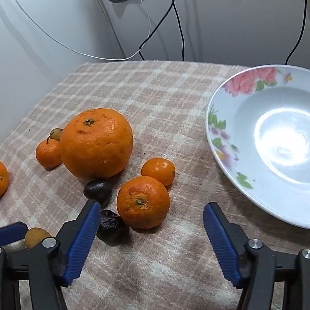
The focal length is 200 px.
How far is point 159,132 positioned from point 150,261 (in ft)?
0.431

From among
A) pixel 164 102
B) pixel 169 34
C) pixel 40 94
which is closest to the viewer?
pixel 164 102

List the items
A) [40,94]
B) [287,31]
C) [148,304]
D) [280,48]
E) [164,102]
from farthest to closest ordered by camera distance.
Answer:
[40,94]
[280,48]
[287,31]
[164,102]
[148,304]

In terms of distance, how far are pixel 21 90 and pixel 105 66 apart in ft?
0.655

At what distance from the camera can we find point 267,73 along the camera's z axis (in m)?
0.178

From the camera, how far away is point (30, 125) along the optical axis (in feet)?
1.059

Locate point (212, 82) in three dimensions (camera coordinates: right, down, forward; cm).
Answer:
(7.7, -9.5, 24.0)

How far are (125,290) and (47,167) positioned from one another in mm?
177

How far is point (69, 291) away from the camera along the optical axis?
0.123 meters

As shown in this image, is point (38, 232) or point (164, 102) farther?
point (164, 102)

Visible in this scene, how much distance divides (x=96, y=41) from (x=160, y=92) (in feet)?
1.180

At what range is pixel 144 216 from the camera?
12.9 cm

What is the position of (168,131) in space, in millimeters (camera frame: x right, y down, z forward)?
(14, -25, 207)

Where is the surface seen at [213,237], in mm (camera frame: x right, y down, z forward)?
(31, 43, 94)

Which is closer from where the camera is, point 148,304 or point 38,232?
point 148,304

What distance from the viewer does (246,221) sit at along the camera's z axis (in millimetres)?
129

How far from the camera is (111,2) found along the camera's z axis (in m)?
0.410

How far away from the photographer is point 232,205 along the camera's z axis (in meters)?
0.140

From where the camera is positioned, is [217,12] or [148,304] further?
[217,12]

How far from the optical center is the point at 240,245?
0.072 metres

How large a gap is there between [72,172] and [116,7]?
48.8 cm

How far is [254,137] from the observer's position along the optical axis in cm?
16.1

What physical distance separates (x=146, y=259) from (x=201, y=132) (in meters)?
0.129
